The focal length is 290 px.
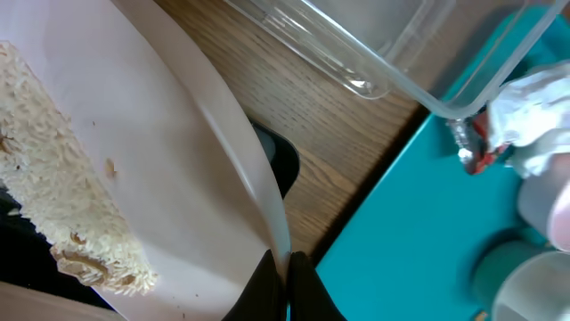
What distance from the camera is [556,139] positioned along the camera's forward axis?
0.27 m

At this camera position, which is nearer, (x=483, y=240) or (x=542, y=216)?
(x=542, y=216)

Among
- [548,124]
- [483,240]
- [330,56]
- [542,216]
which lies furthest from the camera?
[483,240]

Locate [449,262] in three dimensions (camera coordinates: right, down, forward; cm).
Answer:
(19.9, 12.3, 35.1)

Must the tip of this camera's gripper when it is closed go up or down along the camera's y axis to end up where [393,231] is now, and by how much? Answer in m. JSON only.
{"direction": "down", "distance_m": 0.042}

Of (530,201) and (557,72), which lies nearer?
(557,72)

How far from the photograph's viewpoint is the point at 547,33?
268 mm

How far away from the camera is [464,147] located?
10.76 inches

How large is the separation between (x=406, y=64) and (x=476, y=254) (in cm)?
26.2

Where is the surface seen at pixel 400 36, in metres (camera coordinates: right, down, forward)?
(0.096, -0.106, 0.242)

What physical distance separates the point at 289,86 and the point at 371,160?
11.0 centimetres

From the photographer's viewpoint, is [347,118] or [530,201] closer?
[347,118]

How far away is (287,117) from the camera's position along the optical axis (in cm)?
24.5

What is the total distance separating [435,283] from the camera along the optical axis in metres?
0.36

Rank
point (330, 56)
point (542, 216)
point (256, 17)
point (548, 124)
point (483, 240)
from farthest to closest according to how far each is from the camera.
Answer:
point (483, 240) → point (542, 216) → point (548, 124) → point (330, 56) → point (256, 17)

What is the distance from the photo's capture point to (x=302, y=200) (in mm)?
277

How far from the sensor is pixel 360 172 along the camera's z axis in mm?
281

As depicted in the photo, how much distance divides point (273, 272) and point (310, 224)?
0.22 m

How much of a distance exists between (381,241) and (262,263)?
26.4cm

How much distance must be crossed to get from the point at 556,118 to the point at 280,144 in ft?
0.82

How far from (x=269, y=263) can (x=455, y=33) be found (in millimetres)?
273

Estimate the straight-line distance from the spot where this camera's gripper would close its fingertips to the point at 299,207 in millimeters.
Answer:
184

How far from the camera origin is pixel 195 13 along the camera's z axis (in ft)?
0.67

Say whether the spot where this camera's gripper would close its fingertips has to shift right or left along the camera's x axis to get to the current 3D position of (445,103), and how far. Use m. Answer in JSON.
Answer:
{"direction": "right", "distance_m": 0.092}

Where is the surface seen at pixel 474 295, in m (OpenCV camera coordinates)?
(0.251, 0.179, 0.382)

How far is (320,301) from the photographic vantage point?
6.1 centimetres

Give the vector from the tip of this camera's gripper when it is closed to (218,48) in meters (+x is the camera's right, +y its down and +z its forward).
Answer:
(-0.049, -0.118, 0.119)
